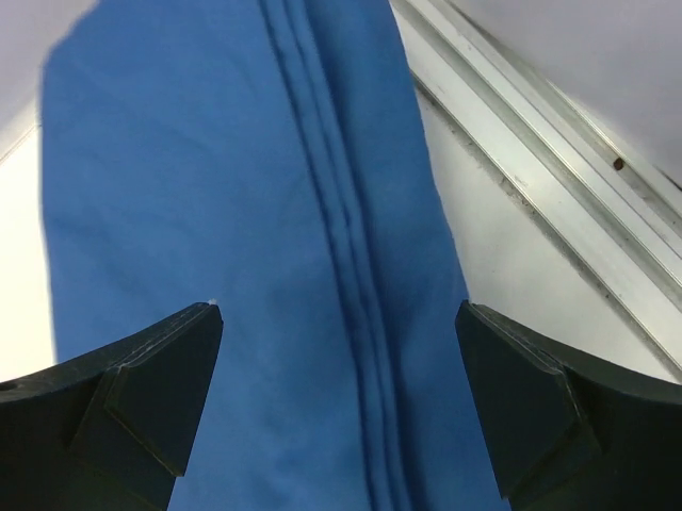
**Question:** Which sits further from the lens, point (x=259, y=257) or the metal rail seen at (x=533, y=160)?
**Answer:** The metal rail seen at (x=533, y=160)

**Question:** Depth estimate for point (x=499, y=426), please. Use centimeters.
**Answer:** 11.2 cm

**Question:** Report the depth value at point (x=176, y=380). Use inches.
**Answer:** 4.4 in

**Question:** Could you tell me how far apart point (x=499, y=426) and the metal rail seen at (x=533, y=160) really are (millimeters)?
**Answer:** 172 mm

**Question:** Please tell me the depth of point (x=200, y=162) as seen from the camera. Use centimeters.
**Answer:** 21.0 cm

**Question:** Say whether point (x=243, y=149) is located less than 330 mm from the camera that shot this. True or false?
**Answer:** True

